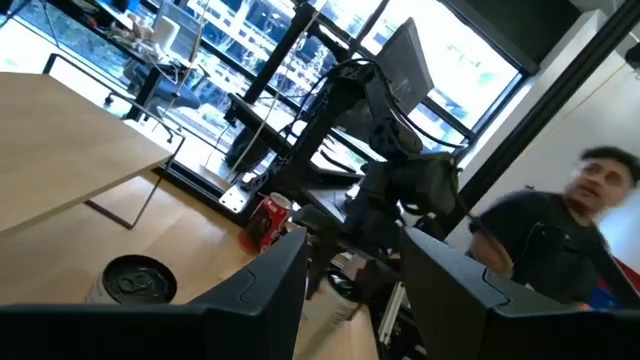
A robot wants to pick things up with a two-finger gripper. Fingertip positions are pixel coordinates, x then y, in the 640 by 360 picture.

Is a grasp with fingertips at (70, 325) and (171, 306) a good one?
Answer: Yes

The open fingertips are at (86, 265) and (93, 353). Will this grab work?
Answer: Yes

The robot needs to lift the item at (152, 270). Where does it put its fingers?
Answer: [[76, 287], [171, 318]]

